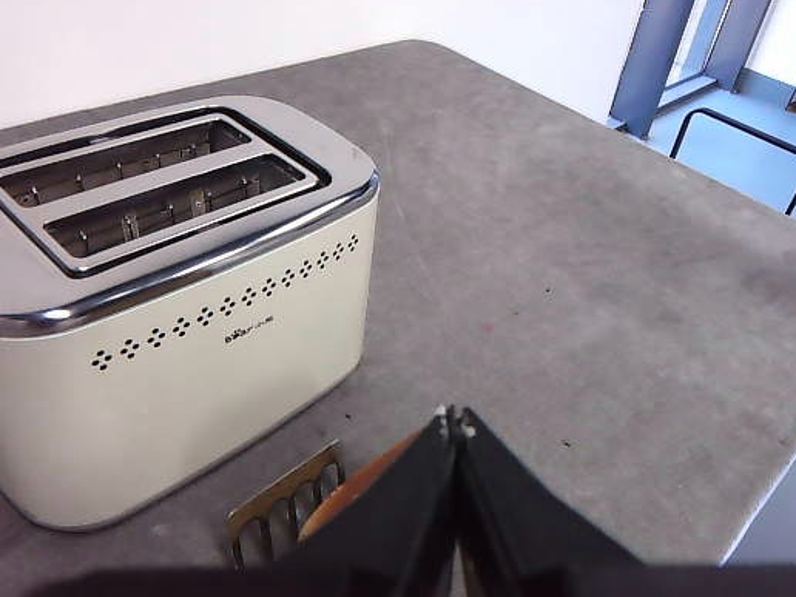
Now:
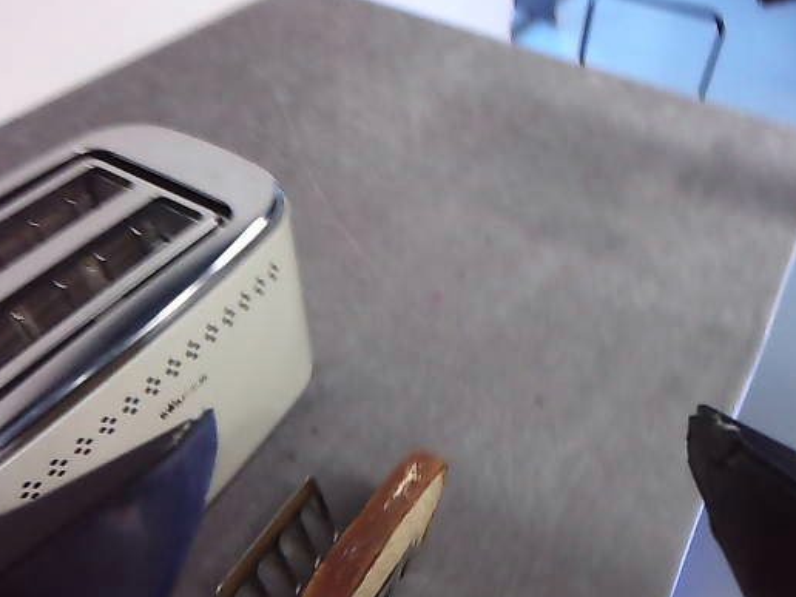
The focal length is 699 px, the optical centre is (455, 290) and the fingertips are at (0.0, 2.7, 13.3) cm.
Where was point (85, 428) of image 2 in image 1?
[162, 321]
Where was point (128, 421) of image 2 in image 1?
[198, 331]
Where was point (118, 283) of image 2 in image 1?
[218, 210]
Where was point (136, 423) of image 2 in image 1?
[204, 335]
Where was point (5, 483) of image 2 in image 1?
[81, 344]
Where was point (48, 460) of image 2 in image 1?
[124, 338]
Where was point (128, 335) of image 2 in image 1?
[219, 252]
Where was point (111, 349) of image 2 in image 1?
[202, 258]
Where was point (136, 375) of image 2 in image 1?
[217, 290]
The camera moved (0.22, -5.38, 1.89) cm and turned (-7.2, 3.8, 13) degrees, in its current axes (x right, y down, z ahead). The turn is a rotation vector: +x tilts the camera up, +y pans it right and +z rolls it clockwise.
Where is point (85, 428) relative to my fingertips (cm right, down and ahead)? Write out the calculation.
In image 1: (162, 321)
Lens distortion: small
Without the rotation = (162, 321) rotated by (7.2, -3.8, -13) degrees = (112, 306)
Parallax in y = 306 - 428 = -122 px
Pixels from centre = 306 - 290 = 16 px
Depth = (focal length · move down - pixels from centre · move ahead) / parallax = (699 · (-5.38) - 16 · 1.89) / (-122) = (-3760.62 - 30.24) / (-122) = -3790.86 / (-122) = 31.1 cm
Right of the camera ≈ -16.3 cm
Down from the camera ≈ 6.1 cm
Offset = (right, down, depth) - fingertips = (-16.3, 6.1, 31.1) - (0.0, 2.7, 13.3) = (-16.3, 3.4, 17.8) cm
Is that point where the fingertips would close? no
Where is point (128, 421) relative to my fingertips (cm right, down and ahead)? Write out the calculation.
In image 1: (198, 331)
Lens distortion: small
Without the rotation = (198, 331) rotated by (7.2, -3.8, -13) degrees = (152, 307)
Parallax in y = 307 - 421 = -114 px
Pixels from centre = 307 - 290 = 17 px
Depth = (focal length · move down - pixels from centre · move ahead) / parallax = (699 · (-5.38) - 17 · 1.89) / (-114) = (-3760.62 - 32.13) / (-114) = -3792.75 / (-114) = 33.3 cm
Right of the camera = (x - centre x) · depth / focal length = (128 - 455) · 33.3 / 699 = -15.6 cm
Down from the camera = (y - centre y) · depth / focal length = (421 - 290) · 33.3 / 699 = 6.2 cm
Offset = (right, down, depth) - fingertips = (-15.6, 6.2, 33.3) - (0.0, 2.7, 13.3) = (-15.6, 3.5, 20.0) cm
Is that point where the fingertips would close? no
